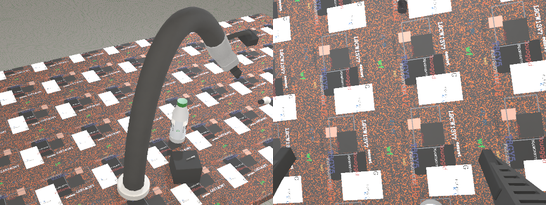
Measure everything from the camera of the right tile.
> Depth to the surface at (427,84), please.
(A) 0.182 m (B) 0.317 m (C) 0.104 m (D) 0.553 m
B
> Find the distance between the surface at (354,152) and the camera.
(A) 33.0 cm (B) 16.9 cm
A
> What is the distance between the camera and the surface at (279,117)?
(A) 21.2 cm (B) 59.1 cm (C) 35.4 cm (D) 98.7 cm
C
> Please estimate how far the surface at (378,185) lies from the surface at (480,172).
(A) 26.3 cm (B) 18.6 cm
B
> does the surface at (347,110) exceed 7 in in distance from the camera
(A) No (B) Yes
B
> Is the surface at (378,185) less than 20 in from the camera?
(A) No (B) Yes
B
